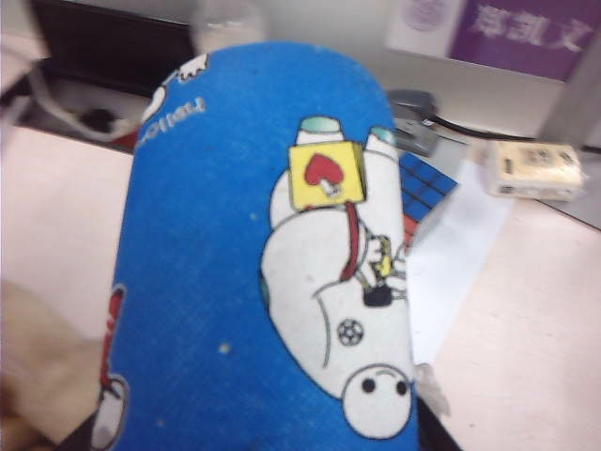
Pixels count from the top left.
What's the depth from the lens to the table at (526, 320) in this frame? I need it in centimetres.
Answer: 36.7 cm
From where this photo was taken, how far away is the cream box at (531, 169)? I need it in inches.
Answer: 16.7 in
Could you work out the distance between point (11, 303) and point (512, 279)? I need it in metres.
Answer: 0.444 m
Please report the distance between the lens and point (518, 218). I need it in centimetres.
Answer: 42.8 cm
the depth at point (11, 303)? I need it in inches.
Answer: 14.7 in
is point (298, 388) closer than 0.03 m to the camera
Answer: no
